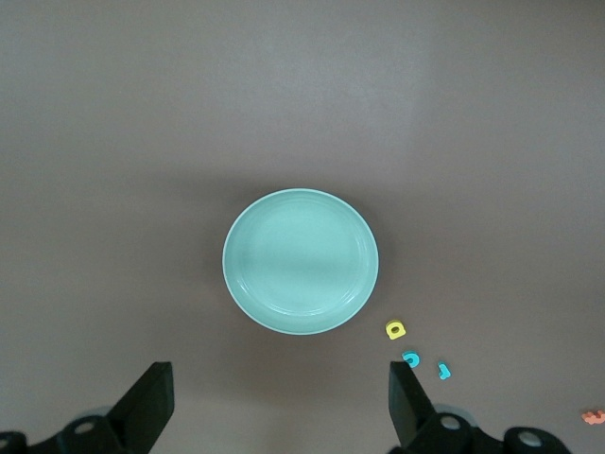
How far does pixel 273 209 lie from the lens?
18.39 inches

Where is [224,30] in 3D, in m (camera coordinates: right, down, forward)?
(-0.093, -0.229, 0.416)

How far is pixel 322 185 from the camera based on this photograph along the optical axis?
0.465 m

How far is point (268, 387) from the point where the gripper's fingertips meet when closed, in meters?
0.419

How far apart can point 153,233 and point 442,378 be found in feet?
1.515

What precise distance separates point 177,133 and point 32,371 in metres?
0.420

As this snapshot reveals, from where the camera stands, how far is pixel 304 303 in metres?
0.502

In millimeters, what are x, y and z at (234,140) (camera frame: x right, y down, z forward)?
(-87, -111, 450)

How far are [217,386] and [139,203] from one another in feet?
0.949

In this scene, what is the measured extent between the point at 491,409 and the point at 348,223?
1.218ft

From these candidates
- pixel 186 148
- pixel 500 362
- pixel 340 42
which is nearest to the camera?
pixel 340 42

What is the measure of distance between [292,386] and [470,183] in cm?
37.9

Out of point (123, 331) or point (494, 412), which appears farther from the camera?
point (494, 412)

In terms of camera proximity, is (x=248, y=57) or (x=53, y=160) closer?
(x=248, y=57)

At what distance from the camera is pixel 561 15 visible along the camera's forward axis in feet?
1.344

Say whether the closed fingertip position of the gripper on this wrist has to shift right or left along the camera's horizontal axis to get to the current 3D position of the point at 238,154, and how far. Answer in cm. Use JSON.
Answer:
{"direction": "left", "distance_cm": 7.2}

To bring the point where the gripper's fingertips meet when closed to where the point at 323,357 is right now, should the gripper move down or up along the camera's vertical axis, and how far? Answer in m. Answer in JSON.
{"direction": "down", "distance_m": 0.120}

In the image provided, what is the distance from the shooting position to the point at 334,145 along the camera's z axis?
451mm

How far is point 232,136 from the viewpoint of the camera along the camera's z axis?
0.448 meters

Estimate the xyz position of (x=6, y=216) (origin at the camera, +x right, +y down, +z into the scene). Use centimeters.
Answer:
(-39.2, -2.0, 47.6)

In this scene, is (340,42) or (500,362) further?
(500,362)

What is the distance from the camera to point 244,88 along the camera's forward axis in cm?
43.3

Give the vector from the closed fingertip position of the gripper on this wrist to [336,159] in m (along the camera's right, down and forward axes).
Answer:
(0.048, -0.151, 0.291)

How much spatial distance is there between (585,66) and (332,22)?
30.0cm

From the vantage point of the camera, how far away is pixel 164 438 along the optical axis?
572 millimetres

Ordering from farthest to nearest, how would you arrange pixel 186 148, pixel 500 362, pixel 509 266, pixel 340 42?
pixel 500 362
pixel 509 266
pixel 186 148
pixel 340 42

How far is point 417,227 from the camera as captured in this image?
0.478m
